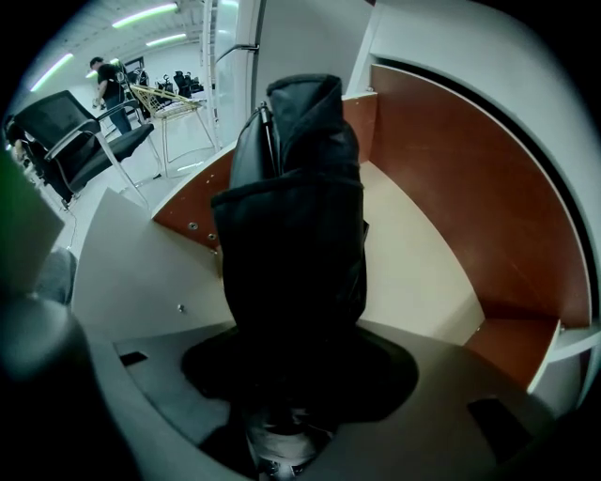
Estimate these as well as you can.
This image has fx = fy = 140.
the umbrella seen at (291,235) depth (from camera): 6.2 centimeters.
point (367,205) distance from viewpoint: 15.7 centimeters.
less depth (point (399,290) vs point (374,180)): Point (399,290).
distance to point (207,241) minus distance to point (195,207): 4.7 centimeters.
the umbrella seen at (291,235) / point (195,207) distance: 12.4 centimeters.
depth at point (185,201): 11.1 centimeters.
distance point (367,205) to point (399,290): 10.1 centimeters.
